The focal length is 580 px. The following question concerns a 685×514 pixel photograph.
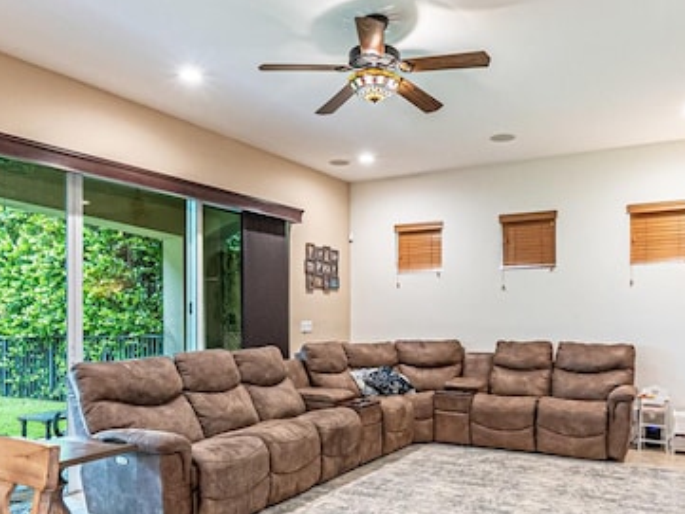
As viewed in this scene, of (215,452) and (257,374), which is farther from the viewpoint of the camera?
(257,374)

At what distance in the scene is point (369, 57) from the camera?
3.28 metres

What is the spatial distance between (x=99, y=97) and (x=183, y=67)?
0.83 m

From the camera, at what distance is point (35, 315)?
13.6 feet

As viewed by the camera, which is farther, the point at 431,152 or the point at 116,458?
the point at 431,152

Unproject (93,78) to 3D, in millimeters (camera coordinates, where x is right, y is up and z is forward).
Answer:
(-1709, 1211, 4247)

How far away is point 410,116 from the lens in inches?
194

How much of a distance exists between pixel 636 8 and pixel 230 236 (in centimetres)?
378

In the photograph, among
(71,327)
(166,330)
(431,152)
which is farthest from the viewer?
(431,152)

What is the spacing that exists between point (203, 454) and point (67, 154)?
2261 mm

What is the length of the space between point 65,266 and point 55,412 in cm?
105

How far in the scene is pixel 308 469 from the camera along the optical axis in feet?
13.1

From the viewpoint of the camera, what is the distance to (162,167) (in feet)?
16.0

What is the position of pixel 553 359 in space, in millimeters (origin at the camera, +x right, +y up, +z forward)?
(2133, -1044, 5689)

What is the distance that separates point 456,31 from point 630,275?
342 cm

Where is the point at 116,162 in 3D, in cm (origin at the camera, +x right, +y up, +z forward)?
(-166, 68, 447)

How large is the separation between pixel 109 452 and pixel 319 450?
5.53ft

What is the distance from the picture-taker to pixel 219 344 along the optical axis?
5.45 meters

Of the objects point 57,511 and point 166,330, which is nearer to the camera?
point 57,511

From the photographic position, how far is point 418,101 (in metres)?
3.73

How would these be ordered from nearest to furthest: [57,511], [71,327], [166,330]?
1. [57,511]
2. [71,327]
3. [166,330]

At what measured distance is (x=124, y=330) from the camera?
4676mm

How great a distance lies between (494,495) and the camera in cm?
385
